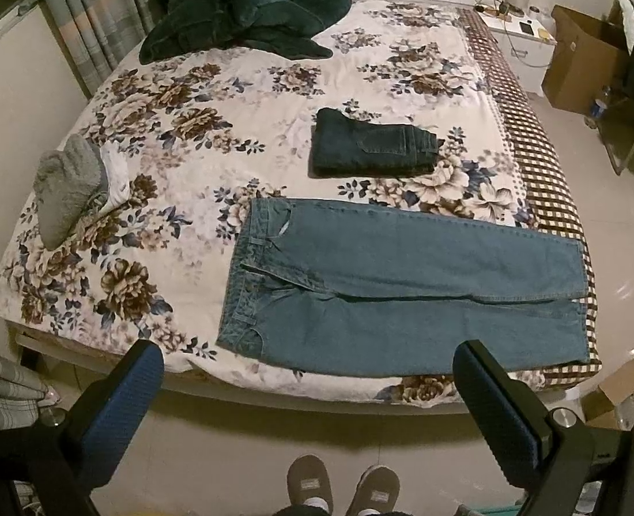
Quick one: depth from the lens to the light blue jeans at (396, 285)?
72.6 cm from the camera.
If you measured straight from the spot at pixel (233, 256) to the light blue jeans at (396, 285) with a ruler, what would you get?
I get 36.9 cm.
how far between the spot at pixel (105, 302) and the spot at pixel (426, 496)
Looks like 113.0 cm.
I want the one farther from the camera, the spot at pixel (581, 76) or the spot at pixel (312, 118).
I'd go with the spot at pixel (581, 76).
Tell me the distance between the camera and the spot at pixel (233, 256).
Roughly 79.1 cm from the viewpoint.
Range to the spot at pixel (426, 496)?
Roughly 93.3 cm from the viewpoint.
